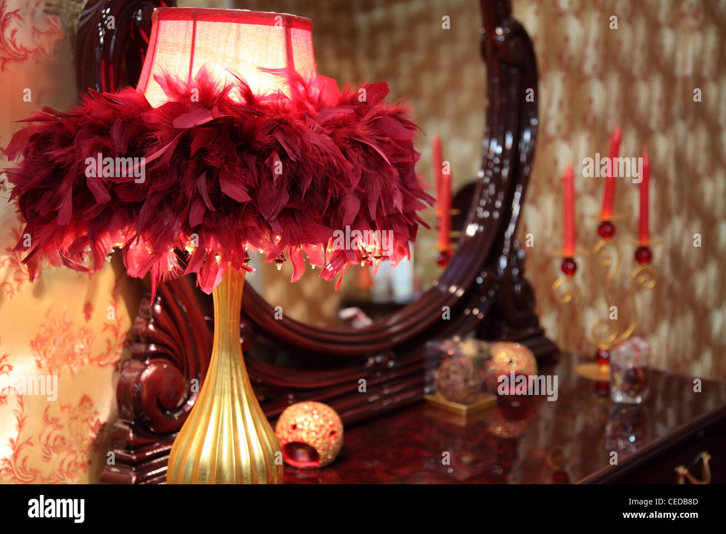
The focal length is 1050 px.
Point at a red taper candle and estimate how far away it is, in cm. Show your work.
Position in the image: (645, 201)
Opposite edges: (644, 244), (645, 149)
Span in pixels = √((645 - 644)² + (244 - 149)²) = 95 px
Real span ≈ 14.8 cm
Distance = focal length · real span / span in pixels = 1050 · 14.8 / 95 = 163.6 cm
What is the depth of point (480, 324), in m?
1.626
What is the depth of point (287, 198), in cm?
93.0
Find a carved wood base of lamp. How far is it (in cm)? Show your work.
Position in the image: (225, 412)
Opposite edges: (224, 483), (229, 268)
Span in pixels = √((229 - 224)² + (483 - 268)²) = 215 px
Real span ≈ 21.3 cm
Distance = focal length · real span / span in pixels = 1050 · 21.3 / 215 = 104.0 cm
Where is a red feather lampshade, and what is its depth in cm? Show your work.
Position in the image: (220, 159)
Opposite edges: (8, 171), (414, 150)
Span in pixels = √((414 - 8)² + (171 - 150)²) = 407 px
Real span ≈ 36.6 cm
Distance = focal length · real span / span in pixels = 1050 · 36.6 / 407 = 94.4 cm
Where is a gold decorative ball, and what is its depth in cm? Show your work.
Position in the image: (309, 434)
Opposite edges: (294, 404), (325, 465)
Span in pixels = √((325 - 294)² + (465 - 404)²) = 68 px
Real span ≈ 7.8 cm
Distance = focal length · real span / span in pixels = 1050 · 7.8 / 68 = 120.4 cm
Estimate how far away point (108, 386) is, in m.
1.193
